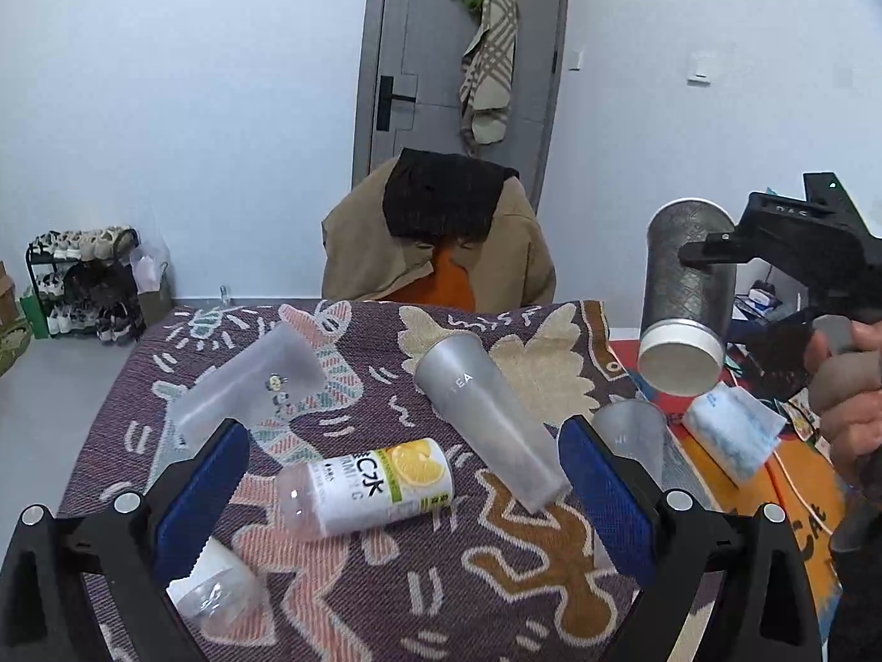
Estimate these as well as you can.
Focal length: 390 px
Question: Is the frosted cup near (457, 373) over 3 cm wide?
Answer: Yes.

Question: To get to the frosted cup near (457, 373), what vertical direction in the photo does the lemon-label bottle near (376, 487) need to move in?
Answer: Up.

